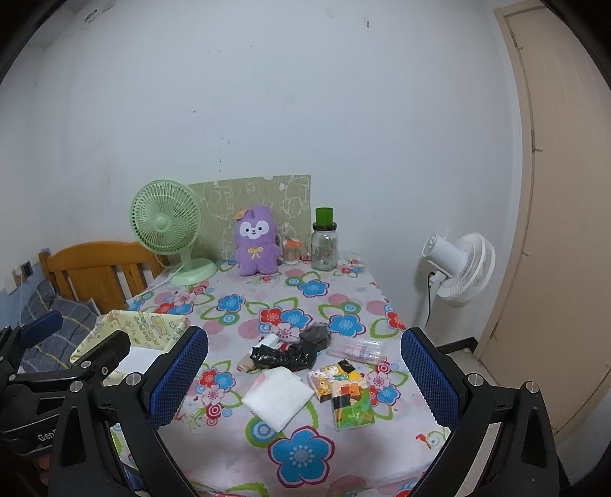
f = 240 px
If a pointer landed on the white floor fan near <465, 264> when it was meant for the purple plush toy near <257, 252>, which direction would correct it, right or left?
Left.
Cropping steadily from the left border, which object starts losing pixels first: the purple plush toy near <257, 252> or the white floor fan near <465, 264>?
The purple plush toy.
